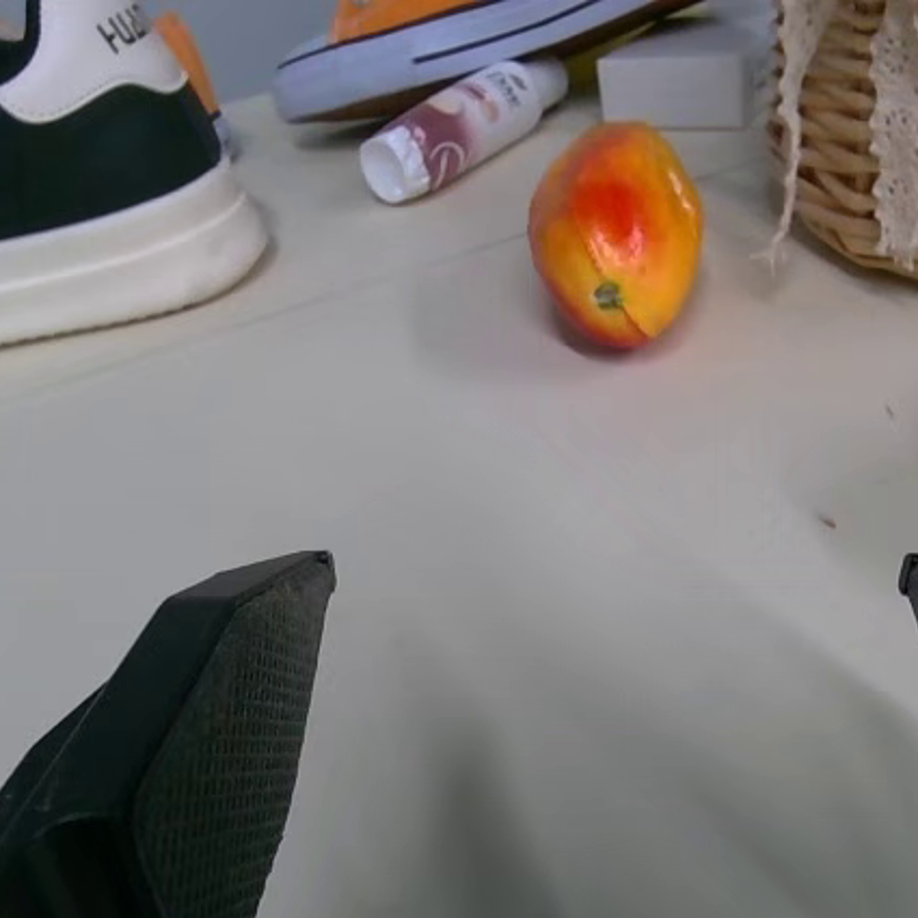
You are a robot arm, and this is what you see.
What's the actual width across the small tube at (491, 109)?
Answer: 3.5 cm
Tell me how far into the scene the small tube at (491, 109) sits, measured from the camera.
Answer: 40.2 cm
